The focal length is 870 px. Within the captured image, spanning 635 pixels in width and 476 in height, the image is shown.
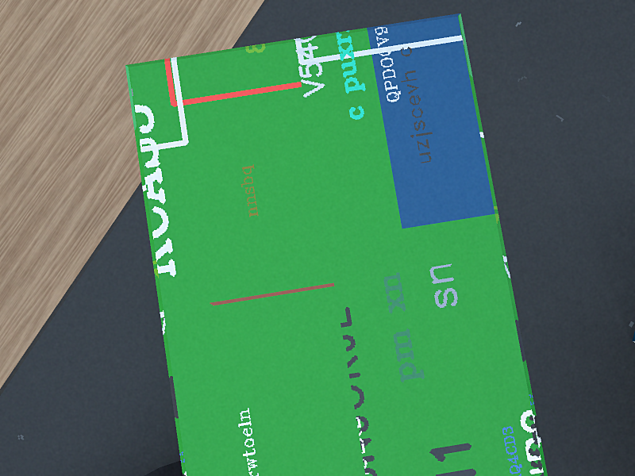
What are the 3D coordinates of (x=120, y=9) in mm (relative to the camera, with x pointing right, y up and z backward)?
(-270, 313, -1189)

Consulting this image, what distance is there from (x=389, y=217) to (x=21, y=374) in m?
0.201

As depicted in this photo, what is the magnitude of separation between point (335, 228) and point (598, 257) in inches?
7.42

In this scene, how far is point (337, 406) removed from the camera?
152mm

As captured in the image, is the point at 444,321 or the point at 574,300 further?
the point at 574,300

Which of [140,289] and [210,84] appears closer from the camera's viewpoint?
[210,84]

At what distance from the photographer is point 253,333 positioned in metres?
0.153

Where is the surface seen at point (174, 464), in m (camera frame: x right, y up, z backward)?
(-0.049, -0.078, -0.299)

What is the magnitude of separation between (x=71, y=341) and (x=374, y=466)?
18.8cm

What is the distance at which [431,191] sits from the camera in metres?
0.156

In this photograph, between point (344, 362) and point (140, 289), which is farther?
point (140, 289)

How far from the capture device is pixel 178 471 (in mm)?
277

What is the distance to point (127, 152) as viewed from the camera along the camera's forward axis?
116.6cm

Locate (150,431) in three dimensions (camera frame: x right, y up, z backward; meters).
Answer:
(-0.059, -0.069, -0.308)

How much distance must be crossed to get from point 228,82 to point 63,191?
1052 millimetres

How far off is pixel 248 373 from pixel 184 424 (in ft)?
0.046

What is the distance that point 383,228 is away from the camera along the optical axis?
0.510 ft

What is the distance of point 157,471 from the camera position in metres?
0.293

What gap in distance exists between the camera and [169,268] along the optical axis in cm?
15.5

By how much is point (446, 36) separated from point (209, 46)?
1062mm

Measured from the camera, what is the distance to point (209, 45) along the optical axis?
1.183m
